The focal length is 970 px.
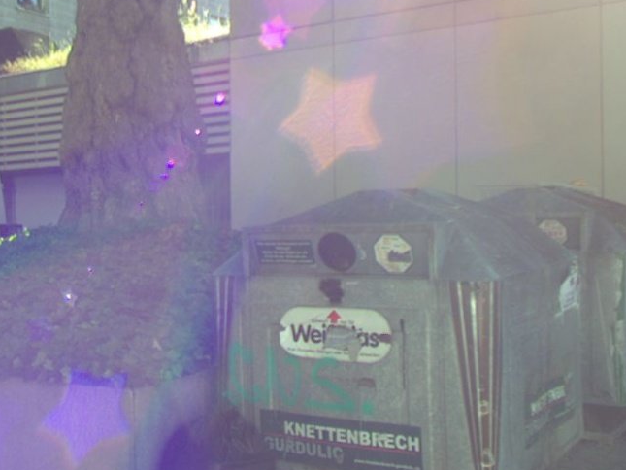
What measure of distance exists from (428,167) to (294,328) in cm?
827

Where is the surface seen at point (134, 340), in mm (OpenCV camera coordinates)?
(-951, 549, 5099)

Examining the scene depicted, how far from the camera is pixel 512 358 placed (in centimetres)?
450

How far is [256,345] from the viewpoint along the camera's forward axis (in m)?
4.91

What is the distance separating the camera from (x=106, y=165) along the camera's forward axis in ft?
30.6

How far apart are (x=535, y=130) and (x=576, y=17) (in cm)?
132

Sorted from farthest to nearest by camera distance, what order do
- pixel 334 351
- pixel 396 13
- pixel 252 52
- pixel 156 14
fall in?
pixel 252 52 → pixel 396 13 → pixel 156 14 → pixel 334 351

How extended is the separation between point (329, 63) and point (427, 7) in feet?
4.83

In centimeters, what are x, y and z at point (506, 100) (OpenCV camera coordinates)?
(223, -158, 1239)

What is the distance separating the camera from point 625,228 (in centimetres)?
676

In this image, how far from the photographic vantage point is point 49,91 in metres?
16.1

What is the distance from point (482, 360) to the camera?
4359 mm

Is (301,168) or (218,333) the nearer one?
(218,333)

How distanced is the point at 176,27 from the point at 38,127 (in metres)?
7.53

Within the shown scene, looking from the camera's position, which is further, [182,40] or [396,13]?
[396,13]

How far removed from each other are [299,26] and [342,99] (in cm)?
123

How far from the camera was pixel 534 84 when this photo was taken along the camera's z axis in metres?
12.3

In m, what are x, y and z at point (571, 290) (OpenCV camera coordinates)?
(1.27, 0.27, 5.34)

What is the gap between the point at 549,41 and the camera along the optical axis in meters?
12.1

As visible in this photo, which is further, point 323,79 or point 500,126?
point 323,79

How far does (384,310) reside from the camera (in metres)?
4.58

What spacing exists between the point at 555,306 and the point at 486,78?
7.87 metres

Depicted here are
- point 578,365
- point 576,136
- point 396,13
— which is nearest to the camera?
point 578,365
